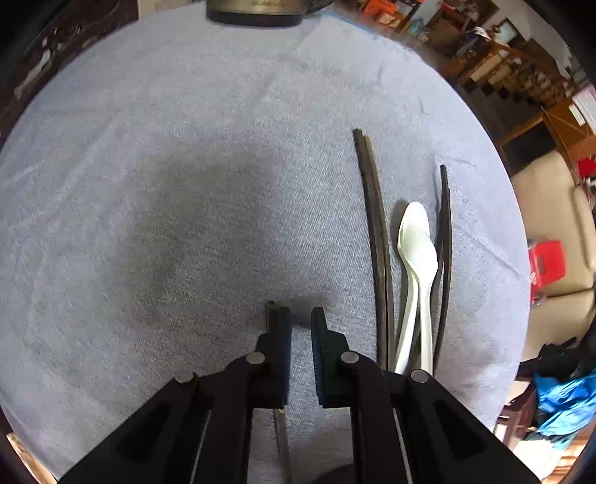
true distance the white spoon @ [417, 246] to the round counter @ [186, 149]: 17 cm.
pixel [391, 222] or the round counter @ [186, 149] farther away: Pixel [391, 222].
Euclidean pixel [163, 217]–pixel [409, 382]: 14 cm.
the white spoon @ [417, 246] camera range: 14 cm.
